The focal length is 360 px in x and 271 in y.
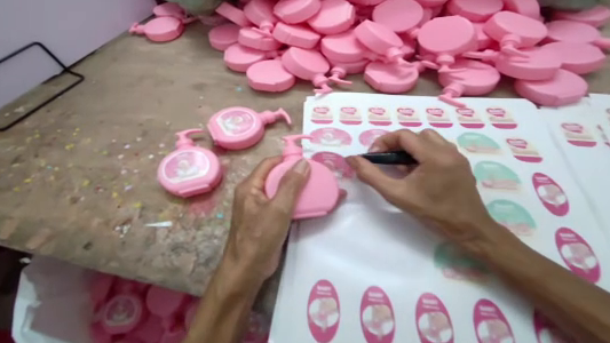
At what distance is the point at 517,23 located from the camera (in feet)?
1.356

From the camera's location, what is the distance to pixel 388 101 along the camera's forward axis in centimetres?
44.5

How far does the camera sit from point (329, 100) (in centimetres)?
44.7

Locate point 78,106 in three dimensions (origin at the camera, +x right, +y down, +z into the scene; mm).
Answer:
(-328, -115, 477)

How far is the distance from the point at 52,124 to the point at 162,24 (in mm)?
274

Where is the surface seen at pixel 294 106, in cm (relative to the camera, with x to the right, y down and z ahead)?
(-1.2, -11.0, 46.3)

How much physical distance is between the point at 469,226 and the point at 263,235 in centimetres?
15.5

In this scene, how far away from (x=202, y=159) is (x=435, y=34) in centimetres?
35.2

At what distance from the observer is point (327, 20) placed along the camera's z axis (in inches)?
16.95

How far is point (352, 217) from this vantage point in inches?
15.04

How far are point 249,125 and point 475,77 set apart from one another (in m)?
0.290

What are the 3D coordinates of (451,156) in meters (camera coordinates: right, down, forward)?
(0.117, -0.019, 0.316)

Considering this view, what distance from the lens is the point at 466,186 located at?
12.62 inches

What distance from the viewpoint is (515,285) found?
328mm

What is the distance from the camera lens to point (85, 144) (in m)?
0.445

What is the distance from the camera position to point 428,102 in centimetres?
44.4
